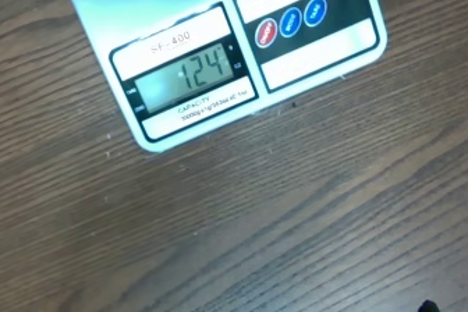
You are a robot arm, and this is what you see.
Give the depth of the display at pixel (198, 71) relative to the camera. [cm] ~25.2 centimetres
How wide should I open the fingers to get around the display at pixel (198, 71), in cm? ~2.1 centimetres
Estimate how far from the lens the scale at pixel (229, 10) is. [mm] ~244 millimetres
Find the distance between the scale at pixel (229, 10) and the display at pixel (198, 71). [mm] ~36 millimetres
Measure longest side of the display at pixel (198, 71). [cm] ~5.2 centimetres
